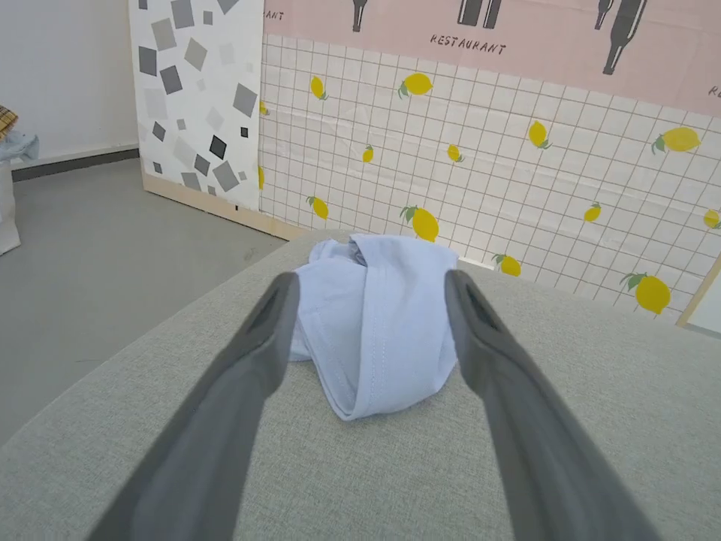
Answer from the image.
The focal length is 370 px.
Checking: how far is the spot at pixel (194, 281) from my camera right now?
The depth is 104.5cm.

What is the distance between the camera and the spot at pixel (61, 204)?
Maybe 135.4cm.

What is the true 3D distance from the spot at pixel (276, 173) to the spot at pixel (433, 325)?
Around 104.3cm, point to point.

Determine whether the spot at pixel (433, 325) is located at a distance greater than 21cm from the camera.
Yes

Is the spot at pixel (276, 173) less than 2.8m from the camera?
Yes

